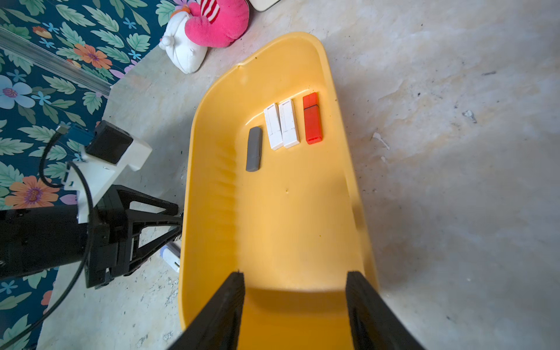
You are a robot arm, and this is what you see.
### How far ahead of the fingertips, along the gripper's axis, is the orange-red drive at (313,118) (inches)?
5.8in

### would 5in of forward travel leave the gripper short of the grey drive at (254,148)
Yep

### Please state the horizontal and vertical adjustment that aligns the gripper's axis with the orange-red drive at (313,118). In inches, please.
Right by 1.0in, up by 1.6in

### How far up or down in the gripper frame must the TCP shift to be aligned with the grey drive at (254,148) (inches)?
Up by 0.1in

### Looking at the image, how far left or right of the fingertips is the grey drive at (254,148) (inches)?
Left by 1.7in

